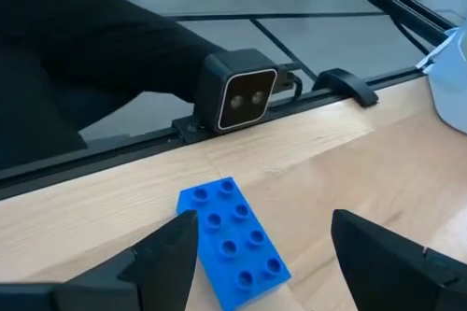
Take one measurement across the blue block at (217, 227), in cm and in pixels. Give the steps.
Actual span: about 6.7 cm
Edges: (194, 187), (259, 296)
Apparent span = sqrt((259 - 194)^2 + (296 - 187)^2) = 127 px
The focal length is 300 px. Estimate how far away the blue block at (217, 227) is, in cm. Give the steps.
Distance from the camera = focal length * actual span / apparent span = 300 * 6.7 / 127 = 15.8 cm
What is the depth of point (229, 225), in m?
0.162
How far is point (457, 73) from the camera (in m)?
0.309
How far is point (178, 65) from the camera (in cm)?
27.4
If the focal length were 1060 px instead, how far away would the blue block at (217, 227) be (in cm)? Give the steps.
Distance from the camera = focal length * actual span / apparent span = 1060 * 6.7 / 127 = 55.9 cm
